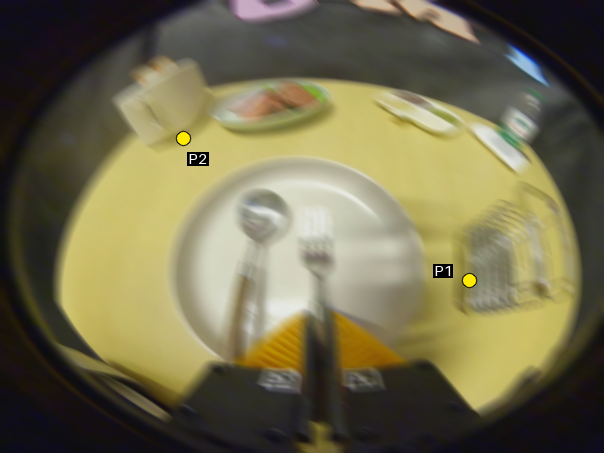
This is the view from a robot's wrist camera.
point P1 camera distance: 13.5 cm
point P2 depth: 32.8 cm
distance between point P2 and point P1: 50.7 cm
